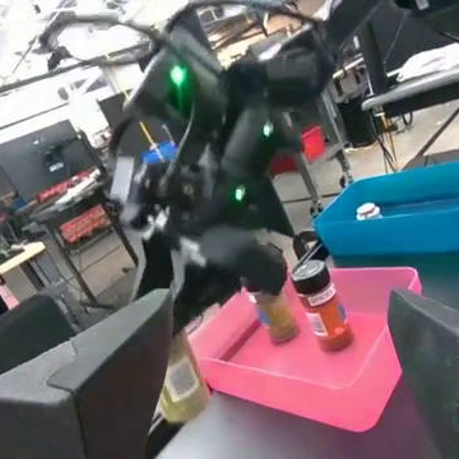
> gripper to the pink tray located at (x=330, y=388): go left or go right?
right
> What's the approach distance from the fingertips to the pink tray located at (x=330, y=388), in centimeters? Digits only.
20
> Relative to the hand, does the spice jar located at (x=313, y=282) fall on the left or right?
right
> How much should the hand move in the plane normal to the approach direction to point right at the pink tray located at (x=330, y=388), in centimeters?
6 right, 20 down
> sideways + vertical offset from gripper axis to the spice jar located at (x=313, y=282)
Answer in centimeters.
7 right, 16 down
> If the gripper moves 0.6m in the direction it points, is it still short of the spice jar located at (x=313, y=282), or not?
no
